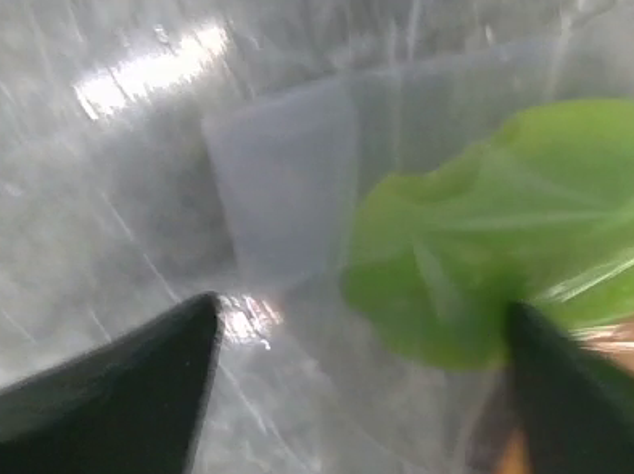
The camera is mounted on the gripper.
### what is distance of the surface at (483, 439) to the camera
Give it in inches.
8.3 inches

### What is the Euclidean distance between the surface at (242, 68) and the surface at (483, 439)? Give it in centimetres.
14.3 centimetres

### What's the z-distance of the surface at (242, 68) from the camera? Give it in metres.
0.172 metres

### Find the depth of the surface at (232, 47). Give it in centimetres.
17.0 centimetres

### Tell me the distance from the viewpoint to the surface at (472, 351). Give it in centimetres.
17.2 centimetres

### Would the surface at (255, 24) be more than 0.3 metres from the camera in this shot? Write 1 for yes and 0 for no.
0

